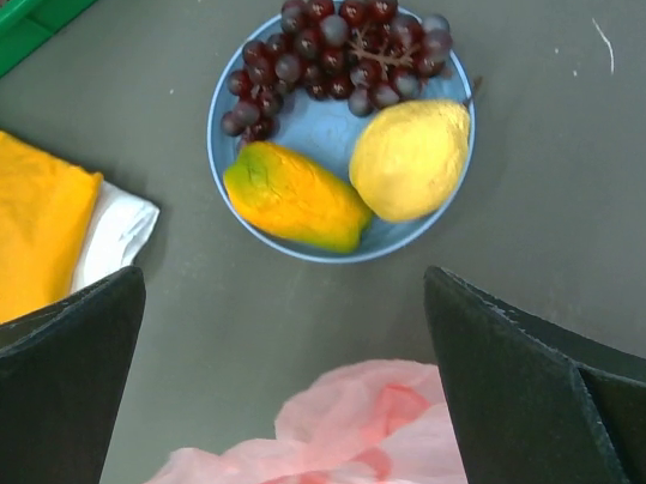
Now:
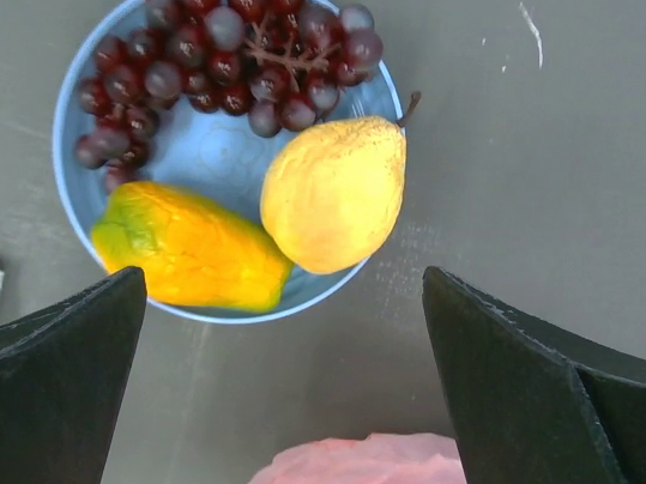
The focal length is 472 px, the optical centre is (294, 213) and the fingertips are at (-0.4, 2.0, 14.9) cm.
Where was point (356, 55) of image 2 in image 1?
[430, 48]
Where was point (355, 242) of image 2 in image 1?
[420, 195]
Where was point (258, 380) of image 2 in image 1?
[339, 320]
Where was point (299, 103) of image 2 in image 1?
[386, 88]
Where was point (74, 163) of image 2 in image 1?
[220, 131]
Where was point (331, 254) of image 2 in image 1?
[401, 206]
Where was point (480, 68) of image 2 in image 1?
[552, 73]
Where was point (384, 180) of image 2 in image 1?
[444, 142]
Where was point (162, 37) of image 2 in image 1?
[290, 38]
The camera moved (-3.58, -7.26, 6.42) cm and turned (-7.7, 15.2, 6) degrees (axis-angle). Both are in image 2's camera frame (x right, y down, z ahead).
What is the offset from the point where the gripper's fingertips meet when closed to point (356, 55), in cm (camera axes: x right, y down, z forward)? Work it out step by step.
In image 1: (430, 48)
Lens distortion: small
With the camera's turn undone = (430, 48) rotated by (7.7, -15.2, -6) degrees = (284, -27)
Disparity in y = -27 - 55 = -82 px
Pixels from centre = -27 - 213 = -240 px
Depth = (focal length * move down - pixels from centre * move ahead) / disparity = (472 * (-7.26) - (-240) * 6.42) / (-82) = (-3426.72 - (-1540.8)) / (-82) = -1885.92 / (-82) = 23.0 cm
Right of the camera = (x - centre x) * depth / focal length = (356 - 294) * 23.0 / 472 = 3.0 cm
Down from the camera = (y - centre y) * depth / focal length = (55 - 213) * 23.0 / 472 = -7.7 cm
From the fingertips = (right, down, depth) - fingertips = (3.0, -7.7, 23.0) - (-0.4, 2.0, 14.9) = (3.4, -9.7, 8.1) cm
If I closed now, would that point be between the fingertips? no
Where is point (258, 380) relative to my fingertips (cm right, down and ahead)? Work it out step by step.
In image 1: (339, 320)
Lens distortion: small
With the camera's turn undone = (339, 320) rotated by (7.7, -15.2, -6) degrees = (221, 257)
Disparity in y = 257 - 380 = -123 px
Pixels from centre = 257 - 213 = 44 px
Depth = (focal length * move down - pixels from centre * move ahead) / disparity = (472 * (-7.26) - 44 * 6.42) / (-123) = (-3426.72 - 282.48) / (-123) = -3709.2 / (-123) = 30.2 cm
Right of the camera = (x - centre x) * depth / focal length = (258 - 294) * 30.2 / 472 = -2.3 cm
Down from the camera = (y - centre y) * depth / focal length = (380 - 213) * 30.2 / 472 = 10.7 cm
From the fingertips = (right, down, depth) - fingertips = (-2.3, 10.7, 30.2) - (-0.4, 2.0, 14.9) = (-1.9, 8.7, 15.3) cm
If I closed now, would that point be between the fingertips? no
